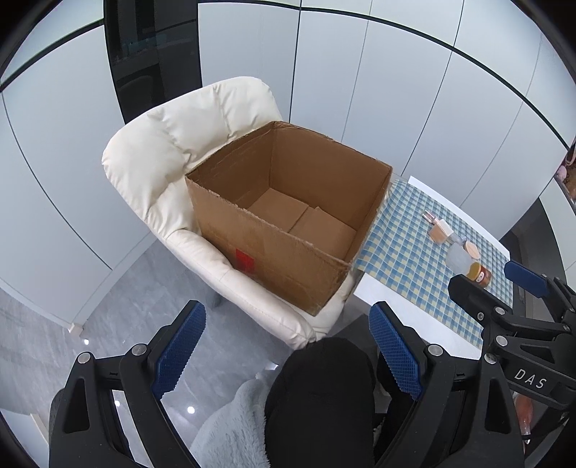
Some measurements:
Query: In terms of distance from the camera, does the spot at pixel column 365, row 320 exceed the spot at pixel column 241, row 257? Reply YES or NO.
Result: YES
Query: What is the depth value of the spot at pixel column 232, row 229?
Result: Its depth is about 355 mm.
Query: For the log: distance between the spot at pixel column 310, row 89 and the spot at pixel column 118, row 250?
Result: About 1454 mm, straight-line.
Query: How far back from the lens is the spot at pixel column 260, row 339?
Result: 791 mm, roughly.
